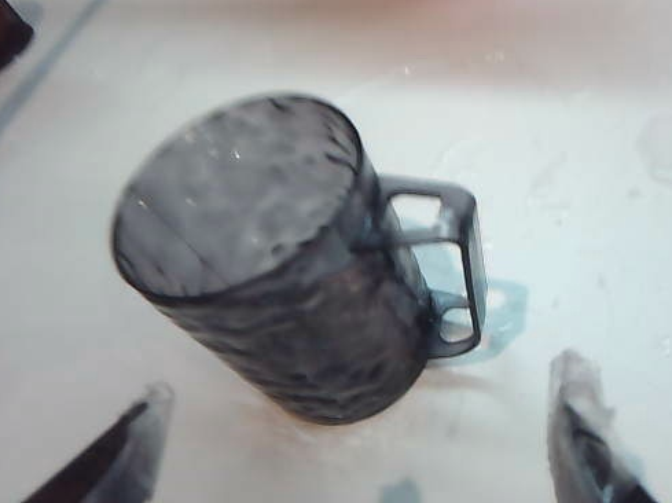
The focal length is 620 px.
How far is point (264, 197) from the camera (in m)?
0.22
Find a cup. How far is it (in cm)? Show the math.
Pixel: (257, 231)
Edges: (165, 142), (450, 355)
Apparent size = √((450 - 165)² + (355 - 142)²) = 356 px
Real size ≈ 12.4 cm
Depth = focal length · real size / apparent size = 620 · 12.4 / 356 = 21.6 cm
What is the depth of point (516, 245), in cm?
25.4
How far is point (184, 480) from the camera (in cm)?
22.5
